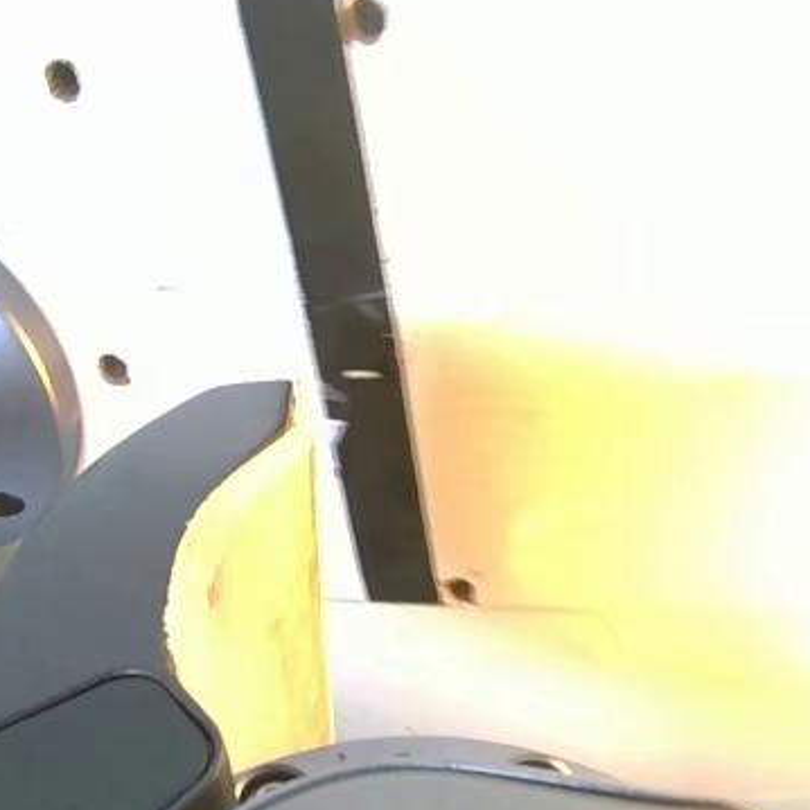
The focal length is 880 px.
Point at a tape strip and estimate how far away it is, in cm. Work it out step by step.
Location: (346, 296)
Edges: (302, 298), (384, 283)
Span in pixels = √((384 − 302)² + (298 − 283)²) = 83 px
Actual span ≈ 1.8 cm
Distance = focal length × actual span / span in pixels = 880 × 1.8 / 83 = 19.1 cm
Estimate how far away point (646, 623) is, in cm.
21.9
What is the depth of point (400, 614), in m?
0.24
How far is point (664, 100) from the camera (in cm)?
15.3
